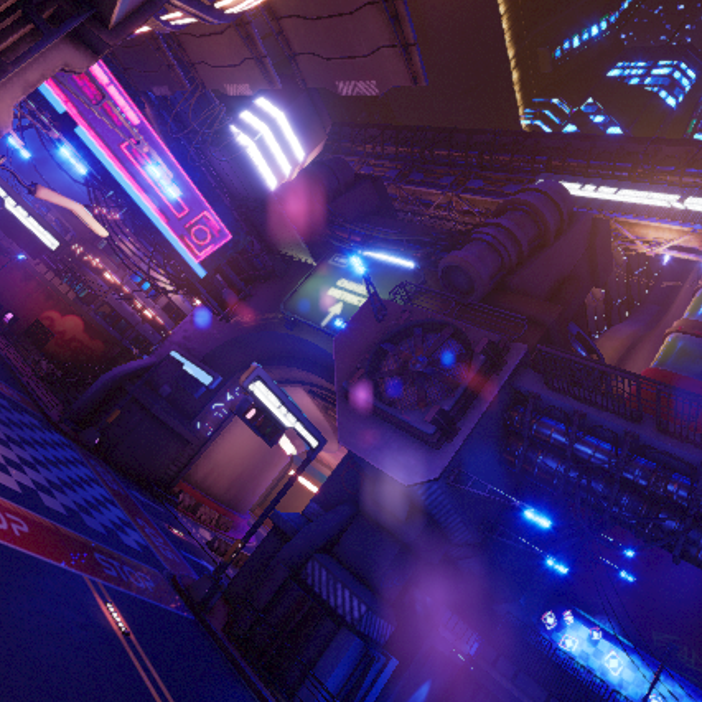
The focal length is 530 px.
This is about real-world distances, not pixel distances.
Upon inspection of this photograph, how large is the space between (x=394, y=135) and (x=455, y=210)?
16522 millimetres

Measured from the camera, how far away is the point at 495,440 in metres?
18.6

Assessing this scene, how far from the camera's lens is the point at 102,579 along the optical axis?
48.2 feet

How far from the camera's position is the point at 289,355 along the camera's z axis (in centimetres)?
3354

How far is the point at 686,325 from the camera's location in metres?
38.8

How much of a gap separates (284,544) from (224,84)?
17519 mm

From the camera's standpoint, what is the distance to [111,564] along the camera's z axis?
637 inches

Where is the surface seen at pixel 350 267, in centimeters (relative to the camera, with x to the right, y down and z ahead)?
(-9, -500, 3141)

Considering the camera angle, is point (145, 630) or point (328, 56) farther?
point (145, 630)

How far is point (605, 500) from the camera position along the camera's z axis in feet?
54.7

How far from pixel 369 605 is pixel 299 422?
6.56m

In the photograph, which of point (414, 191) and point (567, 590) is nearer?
point (567, 590)

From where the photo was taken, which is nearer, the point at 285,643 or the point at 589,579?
the point at 285,643

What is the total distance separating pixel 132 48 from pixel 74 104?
8.19m

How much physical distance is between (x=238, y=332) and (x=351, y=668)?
68.3 feet

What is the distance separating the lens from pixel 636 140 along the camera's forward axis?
4670 centimetres

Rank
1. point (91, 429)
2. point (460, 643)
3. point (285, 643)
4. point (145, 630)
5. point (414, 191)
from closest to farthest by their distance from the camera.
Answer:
point (145, 630)
point (285, 643)
point (460, 643)
point (91, 429)
point (414, 191)

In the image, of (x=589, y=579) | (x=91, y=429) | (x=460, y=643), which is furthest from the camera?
(x=589, y=579)

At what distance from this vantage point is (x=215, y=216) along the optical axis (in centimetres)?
2985

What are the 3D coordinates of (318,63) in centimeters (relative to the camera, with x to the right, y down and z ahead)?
(-77, -681, 1232)

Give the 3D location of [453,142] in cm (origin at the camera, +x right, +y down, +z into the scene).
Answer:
(1176, -2401, 6034)

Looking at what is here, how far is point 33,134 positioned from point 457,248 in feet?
145

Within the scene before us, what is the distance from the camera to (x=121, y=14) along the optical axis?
205 inches
